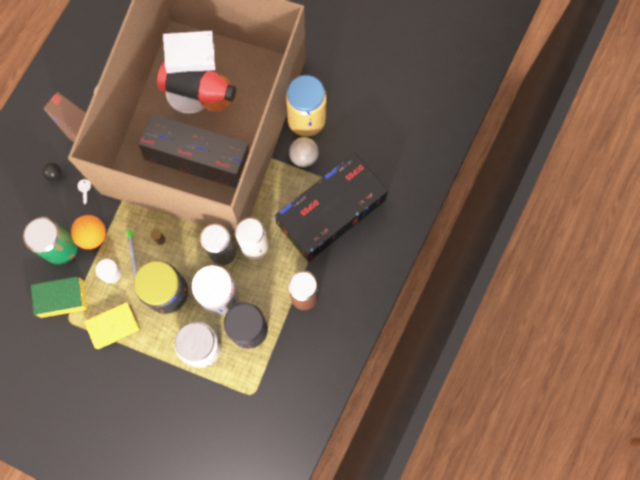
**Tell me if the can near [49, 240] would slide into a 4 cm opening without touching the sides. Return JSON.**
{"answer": false}

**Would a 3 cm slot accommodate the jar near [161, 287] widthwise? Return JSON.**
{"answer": false}

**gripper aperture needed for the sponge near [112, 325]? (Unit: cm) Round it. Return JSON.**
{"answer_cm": 6}

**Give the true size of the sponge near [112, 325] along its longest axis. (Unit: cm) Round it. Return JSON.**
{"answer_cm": 9}

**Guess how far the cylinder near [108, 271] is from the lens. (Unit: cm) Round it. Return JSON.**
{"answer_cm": 154}

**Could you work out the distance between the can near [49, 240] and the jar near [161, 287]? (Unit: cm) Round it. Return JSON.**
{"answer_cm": 22}

